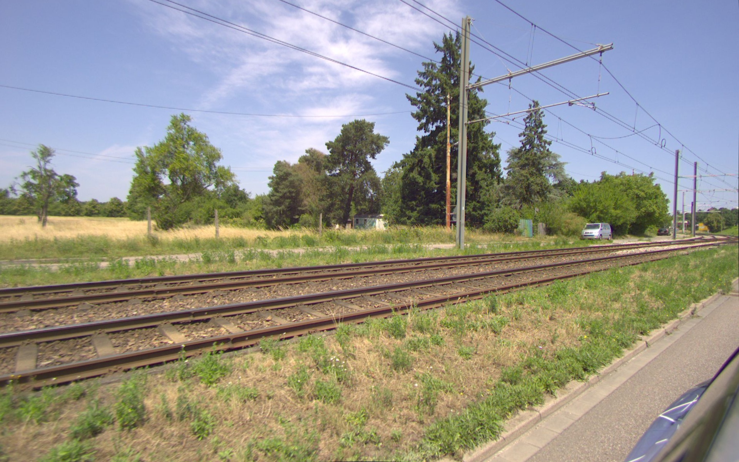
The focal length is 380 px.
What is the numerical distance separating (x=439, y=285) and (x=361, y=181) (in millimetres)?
41794

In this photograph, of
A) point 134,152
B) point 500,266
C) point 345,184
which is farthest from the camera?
point 345,184

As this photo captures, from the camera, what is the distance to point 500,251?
18928 millimetres

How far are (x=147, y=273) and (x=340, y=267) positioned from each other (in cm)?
508

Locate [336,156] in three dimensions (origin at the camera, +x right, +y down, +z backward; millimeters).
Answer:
(-3577, -8595, -48704)

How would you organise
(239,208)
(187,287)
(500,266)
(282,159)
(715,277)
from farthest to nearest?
1. (239,208)
2. (282,159)
3. (500,266)
4. (715,277)
5. (187,287)

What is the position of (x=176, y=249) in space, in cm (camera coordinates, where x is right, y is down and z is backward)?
(-807, 95, -1634)

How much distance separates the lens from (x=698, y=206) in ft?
215

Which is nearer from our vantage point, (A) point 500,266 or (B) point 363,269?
(B) point 363,269

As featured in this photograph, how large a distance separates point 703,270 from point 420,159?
108 ft

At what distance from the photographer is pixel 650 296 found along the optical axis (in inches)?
285

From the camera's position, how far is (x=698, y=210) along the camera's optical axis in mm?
65524

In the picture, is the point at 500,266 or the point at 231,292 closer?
the point at 231,292

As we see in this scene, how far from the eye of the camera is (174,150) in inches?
1370

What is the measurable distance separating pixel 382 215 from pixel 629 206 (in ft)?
107

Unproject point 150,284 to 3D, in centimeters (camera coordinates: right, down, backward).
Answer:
(-464, 120, -828)

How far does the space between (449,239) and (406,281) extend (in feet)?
67.2

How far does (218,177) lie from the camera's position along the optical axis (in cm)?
3694

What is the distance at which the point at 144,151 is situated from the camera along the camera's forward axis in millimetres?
33426

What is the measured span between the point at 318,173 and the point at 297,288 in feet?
176

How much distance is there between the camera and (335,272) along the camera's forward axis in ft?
36.5

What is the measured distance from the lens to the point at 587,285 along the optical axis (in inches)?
299
